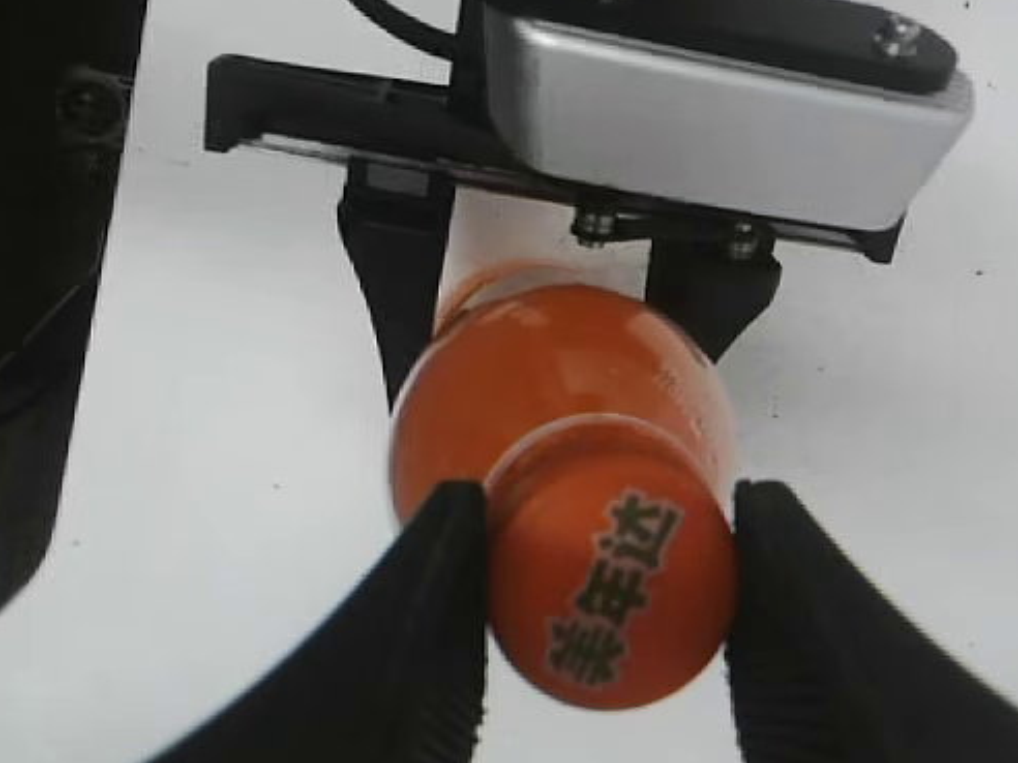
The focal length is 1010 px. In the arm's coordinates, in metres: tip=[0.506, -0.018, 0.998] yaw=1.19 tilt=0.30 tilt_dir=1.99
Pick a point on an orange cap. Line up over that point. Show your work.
Orange cap: at (613, 590)
Spot straight below the gripper: (614, 560)
Gap right in the image ~ -0.003 m
Gap up in the image ~ 0.001 m
Image right, in the arm's axes = (cos(yaw), sin(yaw)) = (cos(1.19), sin(1.19)) = (0.372, 0.928)
Image up, in the arm's axes = (-sin(yaw), cos(yaw)) = (-0.928, 0.372)
Move = gap right * image right + gap up * image up = -0.003 * (0.372, 0.928) + 0.001 * (-0.928, 0.372) = (-0.002, -0.002) m
New position = tip + move = (0.506, -0.018) + (-0.002, -0.002) = (0.504, -0.020) m
Length of the move = sqrt((-0.002)**2 + (-0.002)**2) = 0.003 m
Lined up before the move (within 0.02 m)? 0.003 < 0.02, so yes
